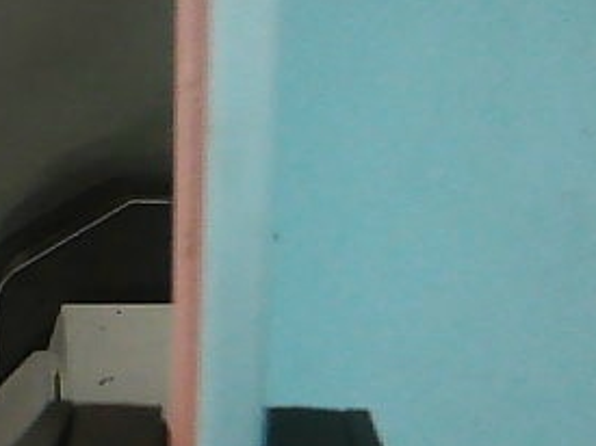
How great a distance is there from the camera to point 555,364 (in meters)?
0.185

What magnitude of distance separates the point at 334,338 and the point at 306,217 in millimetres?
21

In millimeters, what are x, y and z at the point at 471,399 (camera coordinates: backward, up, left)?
(-183, -30, -29)

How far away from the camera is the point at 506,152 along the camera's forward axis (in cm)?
17.5

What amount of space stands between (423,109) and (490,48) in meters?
0.014

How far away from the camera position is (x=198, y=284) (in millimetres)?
89

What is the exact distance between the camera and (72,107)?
1049mm

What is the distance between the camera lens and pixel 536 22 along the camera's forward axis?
6.74 inches

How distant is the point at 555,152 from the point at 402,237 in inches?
1.09

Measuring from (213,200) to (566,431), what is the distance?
0.385 ft

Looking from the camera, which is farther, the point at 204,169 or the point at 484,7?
the point at 484,7

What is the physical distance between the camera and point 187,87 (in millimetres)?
91

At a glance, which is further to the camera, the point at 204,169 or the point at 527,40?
the point at 527,40

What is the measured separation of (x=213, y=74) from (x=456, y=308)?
0.330 ft

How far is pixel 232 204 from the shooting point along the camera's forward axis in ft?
0.292

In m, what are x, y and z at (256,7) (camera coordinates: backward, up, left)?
(-0.089, 0.018, 0.003)

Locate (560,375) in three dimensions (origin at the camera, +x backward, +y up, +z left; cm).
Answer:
(-18.5, -2.6, -4.4)

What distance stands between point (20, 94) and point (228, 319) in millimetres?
995

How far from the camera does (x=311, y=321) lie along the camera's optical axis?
174 mm

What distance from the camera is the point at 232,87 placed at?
0.291 feet
